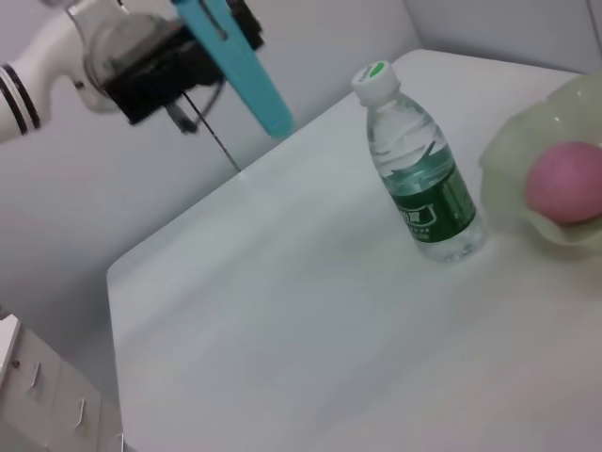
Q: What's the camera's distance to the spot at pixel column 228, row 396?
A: Looks like 500 mm.
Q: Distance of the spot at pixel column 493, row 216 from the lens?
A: It's roughly 509 mm from the lens.
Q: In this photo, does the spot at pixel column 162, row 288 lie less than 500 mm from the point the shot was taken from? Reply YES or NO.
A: NO
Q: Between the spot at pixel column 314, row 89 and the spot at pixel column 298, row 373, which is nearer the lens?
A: The spot at pixel column 298, row 373, it seems.
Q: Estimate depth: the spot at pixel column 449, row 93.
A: I'd say 732 mm.
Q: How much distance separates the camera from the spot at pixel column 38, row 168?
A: It's 800 mm away.
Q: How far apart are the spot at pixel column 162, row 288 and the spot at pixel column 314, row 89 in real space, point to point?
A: That's roughly 403 mm.
